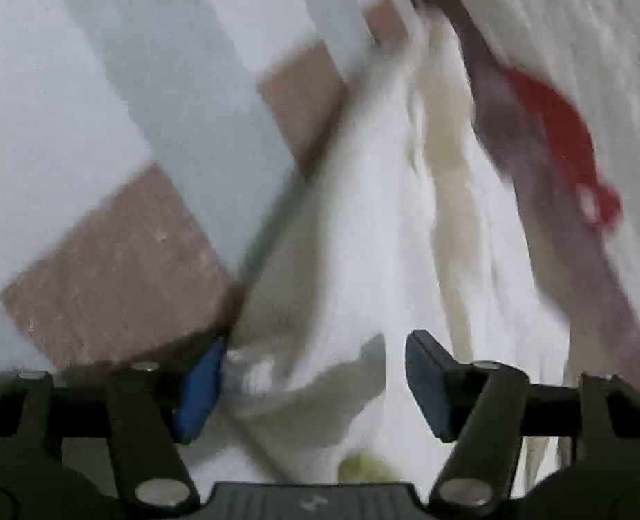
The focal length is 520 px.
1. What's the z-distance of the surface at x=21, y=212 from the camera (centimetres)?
Maybe 12.0 cm.
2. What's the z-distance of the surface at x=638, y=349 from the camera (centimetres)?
Maybe 49.9 cm.
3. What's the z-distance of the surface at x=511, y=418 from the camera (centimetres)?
Maybe 8.4 cm.
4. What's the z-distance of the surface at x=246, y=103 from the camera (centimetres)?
Maybe 20.0 cm.
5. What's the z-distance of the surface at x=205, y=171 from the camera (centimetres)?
Maybe 17.9 cm.
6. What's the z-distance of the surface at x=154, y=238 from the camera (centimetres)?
Maybe 15.7 cm.
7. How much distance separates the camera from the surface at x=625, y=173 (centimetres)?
Maybe 40.6 cm.
